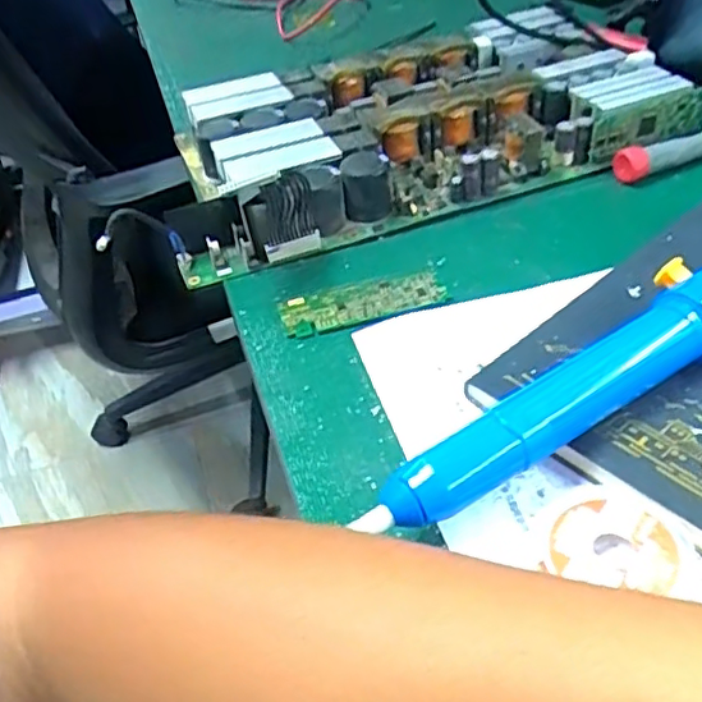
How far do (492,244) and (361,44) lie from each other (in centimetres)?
45.7

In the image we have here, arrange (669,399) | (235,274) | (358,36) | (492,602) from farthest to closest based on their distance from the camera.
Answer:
(358,36) > (235,274) > (669,399) > (492,602)

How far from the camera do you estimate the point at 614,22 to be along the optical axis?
637mm

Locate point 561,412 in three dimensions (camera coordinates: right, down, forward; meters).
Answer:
(0.081, 0.024, 0.271)

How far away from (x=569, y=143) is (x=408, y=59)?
0.16 meters

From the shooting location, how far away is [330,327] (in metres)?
0.37

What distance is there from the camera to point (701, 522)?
9.99 inches

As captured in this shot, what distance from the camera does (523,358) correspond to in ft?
1.07

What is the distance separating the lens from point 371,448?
0.31m

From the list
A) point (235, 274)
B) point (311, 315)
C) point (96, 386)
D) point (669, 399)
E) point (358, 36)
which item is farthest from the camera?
point (96, 386)

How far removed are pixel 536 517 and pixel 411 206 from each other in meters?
0.23

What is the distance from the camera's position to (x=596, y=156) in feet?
1.54

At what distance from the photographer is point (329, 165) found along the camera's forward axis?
0.43 metres

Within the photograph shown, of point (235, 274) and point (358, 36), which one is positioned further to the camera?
point (358, 36)

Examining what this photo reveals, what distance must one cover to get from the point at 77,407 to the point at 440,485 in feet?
4.58

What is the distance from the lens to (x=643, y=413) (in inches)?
11.41

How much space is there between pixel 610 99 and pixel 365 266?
21.6 cm

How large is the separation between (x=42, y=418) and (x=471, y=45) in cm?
126.3

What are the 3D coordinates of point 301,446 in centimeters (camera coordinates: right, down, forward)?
(-2.2, 4.2, 31.3)

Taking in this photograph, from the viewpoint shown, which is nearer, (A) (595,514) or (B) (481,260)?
(A) (595,514)

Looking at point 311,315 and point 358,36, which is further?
point 358,36

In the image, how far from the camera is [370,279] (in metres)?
0.39

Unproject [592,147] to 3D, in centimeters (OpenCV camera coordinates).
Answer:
(15.7, -13.2, 46.5)
